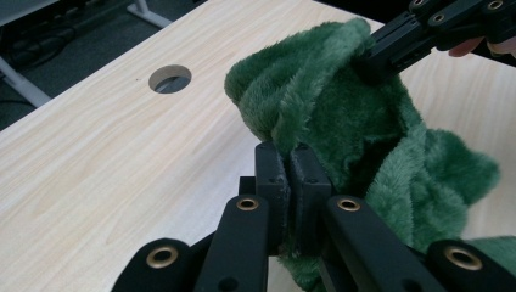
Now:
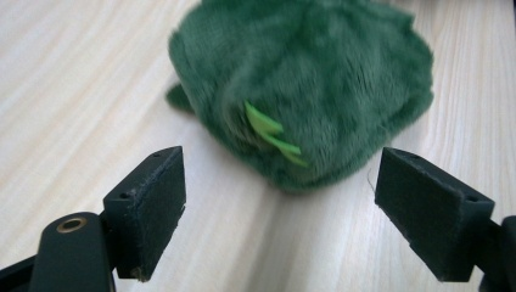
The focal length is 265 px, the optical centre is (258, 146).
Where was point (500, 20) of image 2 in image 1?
out of view
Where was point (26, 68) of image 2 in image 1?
[203, 215]
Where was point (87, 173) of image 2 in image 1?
out of view
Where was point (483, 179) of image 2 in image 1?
out of view
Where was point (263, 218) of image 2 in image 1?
out of view
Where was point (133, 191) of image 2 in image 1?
on the gripper
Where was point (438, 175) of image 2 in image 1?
on the gripper
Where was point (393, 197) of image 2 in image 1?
on the gripper
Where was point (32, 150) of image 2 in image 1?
out of view
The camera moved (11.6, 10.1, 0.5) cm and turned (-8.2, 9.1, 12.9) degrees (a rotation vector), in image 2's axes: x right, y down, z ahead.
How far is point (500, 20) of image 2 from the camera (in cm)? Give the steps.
Same point in image 1: out of view, so can't triangulate
Estimated depth: about 24.3 cm
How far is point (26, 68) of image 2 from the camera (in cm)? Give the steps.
Same point in image 1: (203, 215)
Lens distortion: small
Without the rotation = (203, 215) rotated by (8.2, -9.1, -12.9) degrees = (173, 193)
Shift in x = 173 - 26 = 147 px
Pixels from centre = 173 - 258 = -85 px
Depth = (focal length * move right - pixels from centre * move ahead) / shift = (265 * 11.6 - (-85) * 0.5) / 147 = (3074 - (-42.5)) / 147 = 3116.5 / 147 = 21.2 cm
